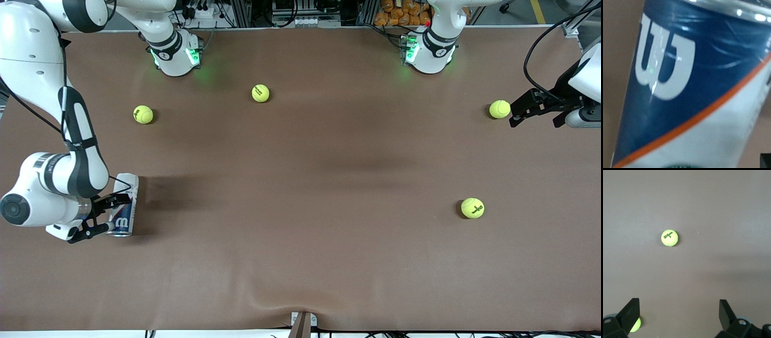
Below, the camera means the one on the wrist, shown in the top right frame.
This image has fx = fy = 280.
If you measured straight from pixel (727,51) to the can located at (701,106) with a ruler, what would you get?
distance from pixel (727,51) to the can located at (701,106) is roughly 2.6 cm
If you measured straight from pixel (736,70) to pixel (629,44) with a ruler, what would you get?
distance from pixel (736,70) to pixel (629,44) is roughly 9.7 cm
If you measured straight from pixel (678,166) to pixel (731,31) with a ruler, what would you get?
distance from pixel (678,166) to pixel (731,31) is roughly 6.6 cm
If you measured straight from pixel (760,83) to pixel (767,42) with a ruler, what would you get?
distance from pixel (760,83) to pixel (767,42) is roughly 1.9 cm
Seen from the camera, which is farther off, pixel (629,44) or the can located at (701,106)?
Comparing how far pixel (629,44) and the can located at (701,106) are from the camera, the farther is pixel (629,44).
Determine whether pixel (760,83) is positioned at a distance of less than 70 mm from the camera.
no
